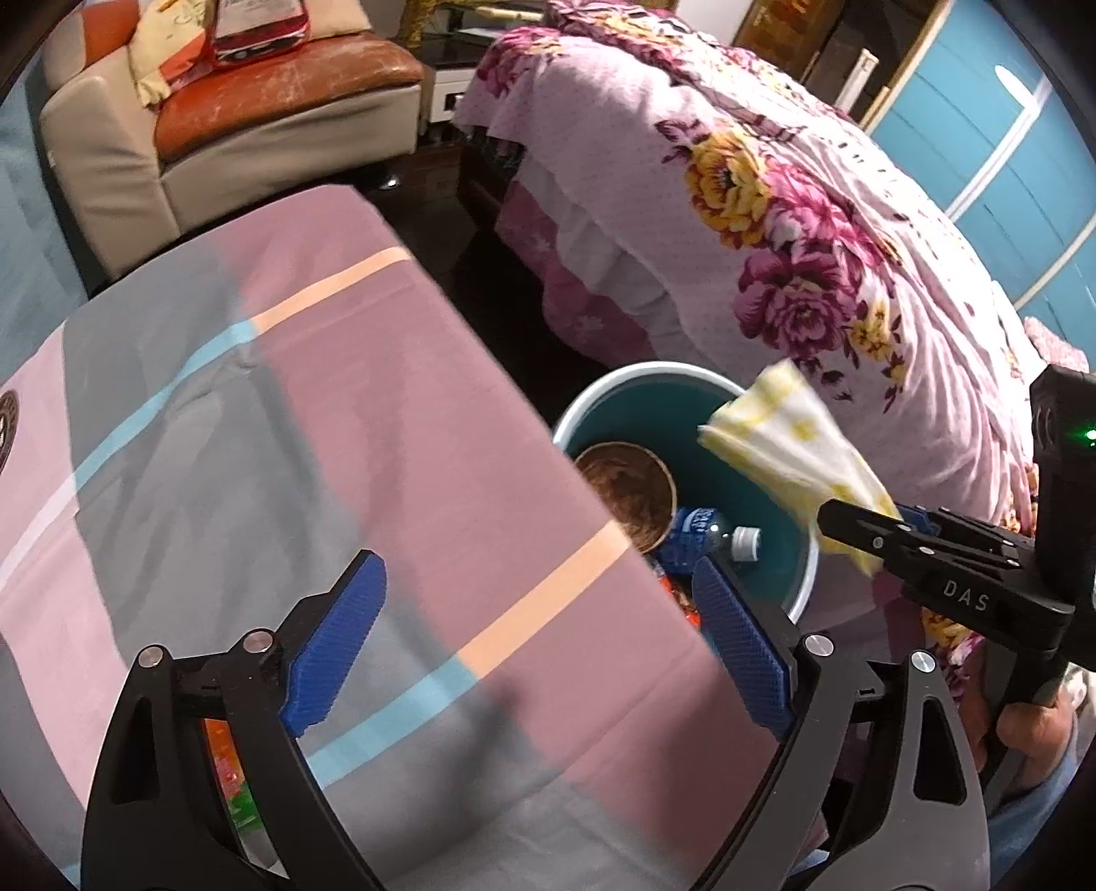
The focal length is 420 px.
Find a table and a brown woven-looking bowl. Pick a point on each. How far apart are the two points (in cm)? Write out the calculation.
Table: pixel (309, 425), depth ≈ 18.0 cm
Brown woven-looking bowl: pixel (627, 494), depth ≈ 37.6 cm
Offset across the image ≈ 19.9 cm
Depth offset = 37.6 - 18.0 = 19.6 cm
Distance = sqrt(offset across the image^2 + depth offset^2) = sqrt(19.9^2 + 19.6^2) = 27.9 cm
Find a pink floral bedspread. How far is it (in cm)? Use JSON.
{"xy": [788, 227], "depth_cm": 29.2}
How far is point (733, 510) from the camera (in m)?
0.364
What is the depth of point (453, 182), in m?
1.081
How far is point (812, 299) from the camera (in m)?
0.305
